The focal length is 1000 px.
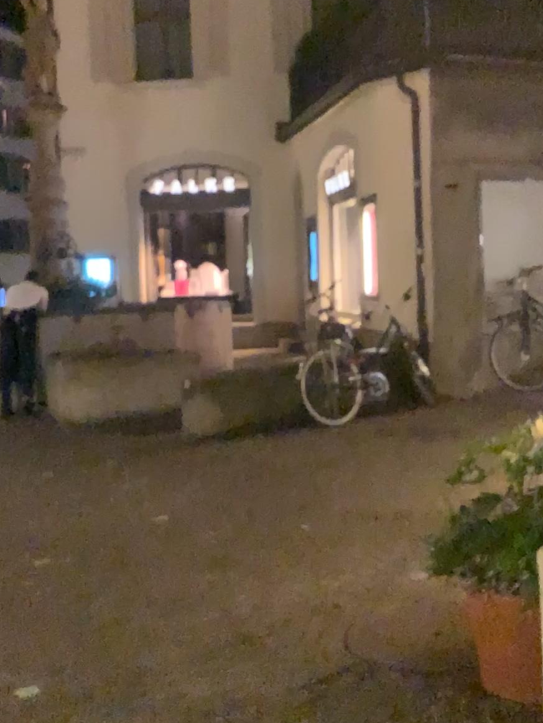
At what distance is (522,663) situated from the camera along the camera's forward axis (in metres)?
3.36

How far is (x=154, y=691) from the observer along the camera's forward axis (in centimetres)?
383

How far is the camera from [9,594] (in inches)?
198

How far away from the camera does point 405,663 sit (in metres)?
3.88

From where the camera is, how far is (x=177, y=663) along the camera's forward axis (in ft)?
13.3

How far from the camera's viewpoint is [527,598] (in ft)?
10.8
